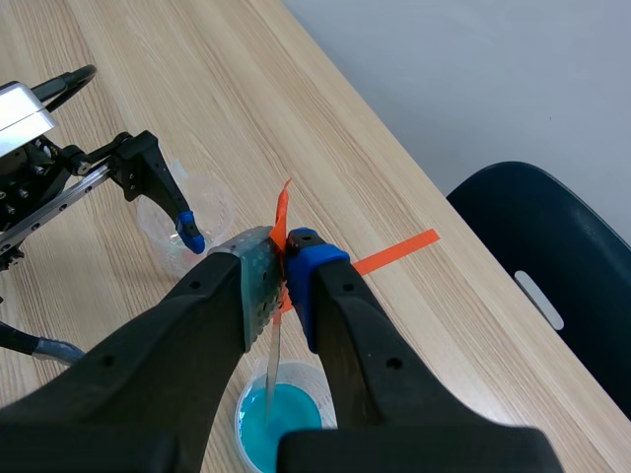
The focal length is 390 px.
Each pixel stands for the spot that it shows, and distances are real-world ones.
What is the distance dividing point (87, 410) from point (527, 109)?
1145 millimetres

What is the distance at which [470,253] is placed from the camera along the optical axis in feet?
1.87

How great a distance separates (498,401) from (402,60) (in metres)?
0.77

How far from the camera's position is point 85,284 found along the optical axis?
408 mm

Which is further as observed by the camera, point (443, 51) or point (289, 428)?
point (443, 51)

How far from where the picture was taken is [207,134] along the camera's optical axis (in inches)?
22.12

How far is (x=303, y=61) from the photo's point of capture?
2.331 feet

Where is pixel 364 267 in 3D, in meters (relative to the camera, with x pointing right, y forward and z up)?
(0.056, 0.509, -0.043)

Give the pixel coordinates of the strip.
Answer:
(273,360)

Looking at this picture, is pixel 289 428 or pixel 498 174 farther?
pixel 498 174

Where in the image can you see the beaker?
(279, 418)

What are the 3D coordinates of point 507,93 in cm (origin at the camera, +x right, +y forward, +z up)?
(46.5, 95.8, 35.5)

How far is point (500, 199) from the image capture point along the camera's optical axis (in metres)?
0.61

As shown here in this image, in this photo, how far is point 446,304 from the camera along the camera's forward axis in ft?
1.69

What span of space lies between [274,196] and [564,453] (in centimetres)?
47.6

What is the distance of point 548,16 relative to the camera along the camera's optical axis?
2.642 ft

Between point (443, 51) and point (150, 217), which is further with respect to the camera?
point (443, 51)

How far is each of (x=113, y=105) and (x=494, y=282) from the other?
601 mm

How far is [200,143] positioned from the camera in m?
0.55
